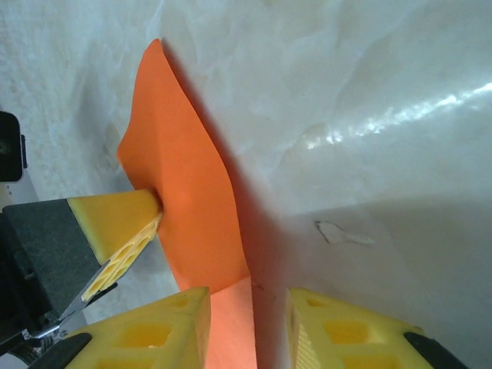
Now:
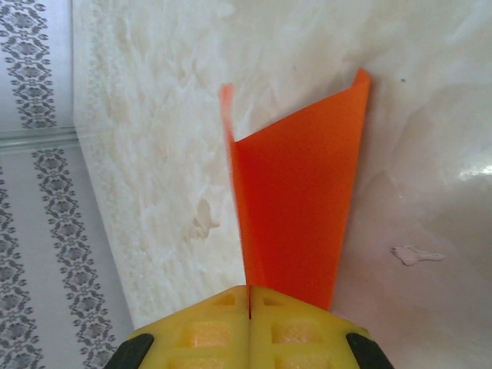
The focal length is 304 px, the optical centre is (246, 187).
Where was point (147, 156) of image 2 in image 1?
[45, 56]
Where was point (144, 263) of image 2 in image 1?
[57, 184]
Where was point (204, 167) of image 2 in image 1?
[111, 82]
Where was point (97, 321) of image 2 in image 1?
hidden
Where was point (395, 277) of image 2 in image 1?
[315, 253]
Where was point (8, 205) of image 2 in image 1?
out of view
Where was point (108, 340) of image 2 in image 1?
hidden
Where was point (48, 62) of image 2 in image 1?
out of view
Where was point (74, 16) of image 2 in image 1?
out of view
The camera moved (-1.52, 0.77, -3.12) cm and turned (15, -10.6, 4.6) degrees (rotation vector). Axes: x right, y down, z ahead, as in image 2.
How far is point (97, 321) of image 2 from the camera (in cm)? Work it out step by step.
In image 1: hidden, so can't triangulate
Depth ≈ 66.0 cm
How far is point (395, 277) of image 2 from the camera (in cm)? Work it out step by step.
In image 1: (315, 253)
Lens distortion: small
Corrected for the turn = (315, 253) rotated by (-15, 10.6, -4.6) degrees = (398, 342)
Parallax in y = 342 - 277 = 65 px
Pixels from centre = 342 - 187 = 155 px
Depth = (focal length * move down - pixels from centre * move ahead) / parallax = (304 * 0.77 - 155 * (-3.12)) / 65 = (234.08 - (-483.6)) / 65 = 717.68 / 65 = 11.0 cm
